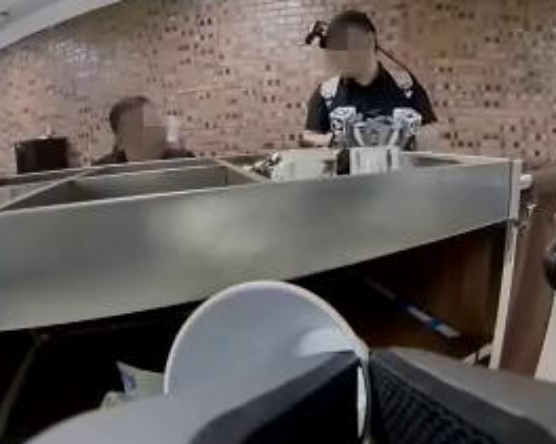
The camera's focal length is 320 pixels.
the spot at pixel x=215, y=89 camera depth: 2.2 meters.
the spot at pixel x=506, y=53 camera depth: 1.6 meters.
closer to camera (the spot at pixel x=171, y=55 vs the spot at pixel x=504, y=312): The spot at pixel x=504, y=312.
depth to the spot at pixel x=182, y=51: 2.2 meters.
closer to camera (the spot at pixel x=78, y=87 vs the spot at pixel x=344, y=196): The spot at pixel x=344, y=196.
